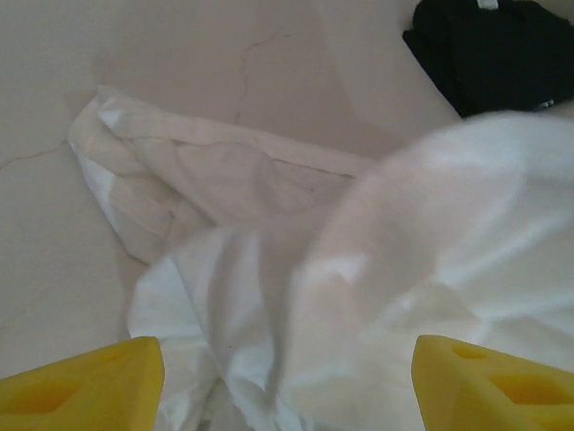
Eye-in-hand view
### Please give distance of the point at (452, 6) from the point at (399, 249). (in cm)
Approximately 45.5 centimeters.

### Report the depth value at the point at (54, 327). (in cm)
I'd estimate 23.1 centimeters.

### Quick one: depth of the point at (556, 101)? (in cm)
It's about 47.3 centimeters away.

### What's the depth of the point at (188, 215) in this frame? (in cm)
26.0 centimeters or so.

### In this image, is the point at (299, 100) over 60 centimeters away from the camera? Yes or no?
no

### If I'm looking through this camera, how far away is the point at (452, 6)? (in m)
It's roughly 0.451 meters from the lens.

